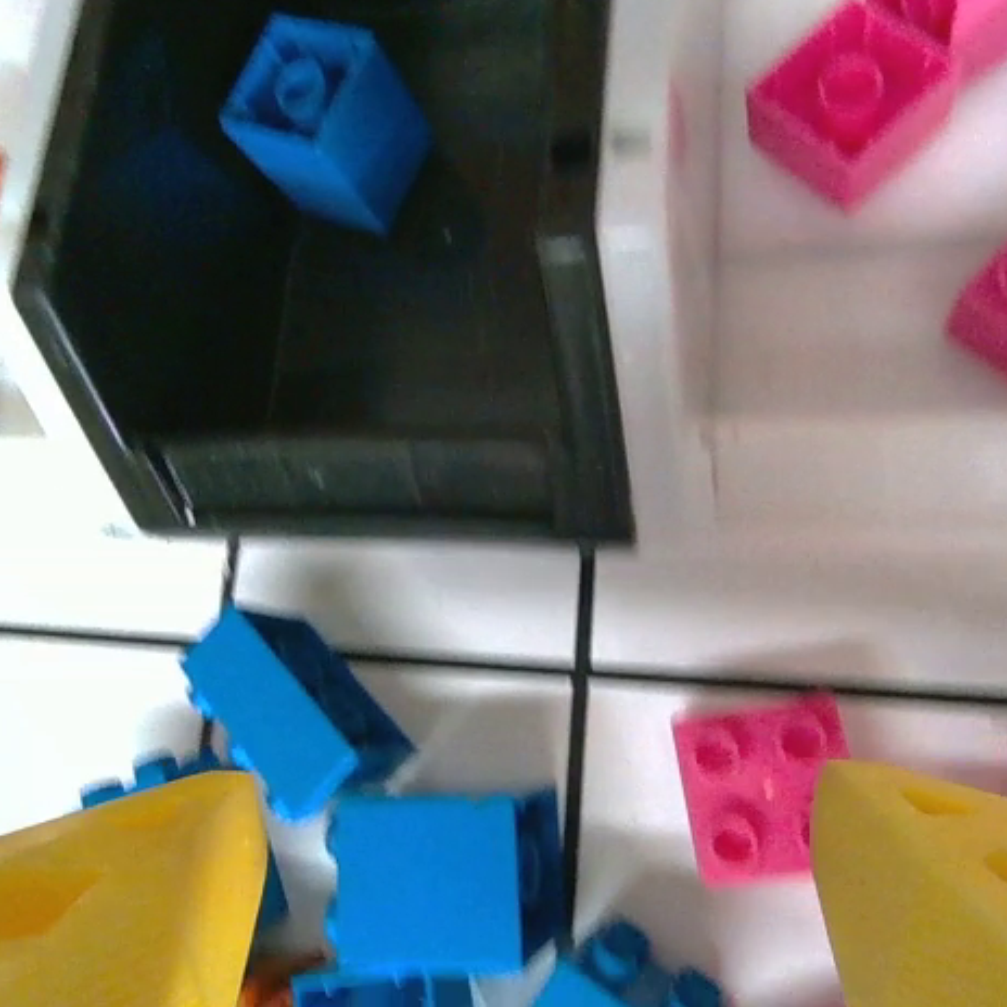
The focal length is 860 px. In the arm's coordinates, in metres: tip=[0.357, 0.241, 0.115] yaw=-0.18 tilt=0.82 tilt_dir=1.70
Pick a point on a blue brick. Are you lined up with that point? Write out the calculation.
Blue brick: pixel (450, 880)
Where the gripper would land if it went straight down: (678, 791)
Offset right in the image ~ -0.040 m
Offset up in the image ~ -0.014 m
Image right, in the arm's axes = (cos(yaw), sin(yaw)) = (cos(-0.18), sin(-0.18)) = (0.984, -0.179)
Image up, in the arm's axes = (-sin(yaw), cos(yaw)) = (0.179, 0.984)
Move = offset right * image right + offset up * image up = -0.040 * (0.984, -0.179) + (-0.014) * (0.179, 0.984) = (-0.042, -0.007) m
Goal = tip + move = (0.357, 0.241) + (-0.042, -0.007) = (0.315, 0.234) m
Length of the move = sqrt((-0.042)**2 + (-0.007)**2) = 0.043 m
Lined up (within 0.02 m)? 0.043 >= 0.02, so no
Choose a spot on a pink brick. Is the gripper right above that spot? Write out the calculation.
Pink brick: pixel (747, 765)
Where the gripper would land if it went straight down: (678, 791)
Offset right in the image ~ 0.016 m
Offset up in the image ~ 0.006 m
Image right, in the arm's axes = (cos(yaw), sin(yaw)) = (cos(-0.18), sin(-0.18)) = (0.984, -0.179)
Image up, in the arm's axes = (-sin(yaw), cos(yaw)) = (0.179, 0.984)
Move = offset right * image right + offset up * image up = 0.016 * (0.984, -0.179) + 0.006 * (0.179, 0.984) = (0.017, 0.003) m
Goal = tip + move = (0.357, 0.241) + (0.017, 0.003) = (0.374, 0.244) m
Length of the move = sqrt(0.017**2 + 0.003**2) = 0.017 m
Lined up (within 0.02 m)? 0.017 < 0.02, so yes
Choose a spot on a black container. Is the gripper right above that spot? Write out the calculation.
Black container: pixel (270, 370)
Where the gripper would land if it went straight down: (678, 791)
Offset right in the image ~ -0.102 m
Offset up in the image ~ 0.112 m
Image right, in the arm's axes = (cos(yaw), sin(yaw)) = (cos(-0.18), sin(-0.18)) = (0.984, -0.179)
Image up, in the arm's axes = (-sin(yaw), cos(yaw)) = (0.179, 0.984)
Move = offset right * image right + offset up * image up = -0.102 * (0.984, -0.179) + 0.112 * (0.179, 0.984) = (-0.080, 0.128) m
Goal = tip + move = (0.357, 0.241) + (-0.080, 0.128) = (0.277, 0.369) m
Length of the move = sqrt((-0.080)**2 + 0.128**2) = 0.151 m
Lined up (within 0.02 m)? 0.151 >= 0.02, so no
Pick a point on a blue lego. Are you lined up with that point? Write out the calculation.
Blue lego: pixel (320, 109)
Where the gripper would land if it went straight down: (678, 791)
Offset right in the image ~ -0.068 m
Offset up in the image ~ 0.159 m
Image right, in the arm's axes = (cos(yaw), sin(yaw)) = (cos(-0.18), sin(-0.18)) = (0.984, -0.179)
Image up, in the arm's axes = (-sin(yaw), cos(yaw)) = (0.179, 0.984)
Move = offset right * image right + offset up * image up = -0.068 * (0.984, -0.179) + 0.159 * (0.179, 0.984) = (-0.038, 0.169) m
Goal = tip + move = (0.357, 0.241) + (-0.038, 0.169) = (0.319, 0.410) m
Length of the move = sqrt((-0.038)**2 + 0.169**2) = 0.173 m
Lined up (within 0.02 m)? 0.173 >= 0.02, so no
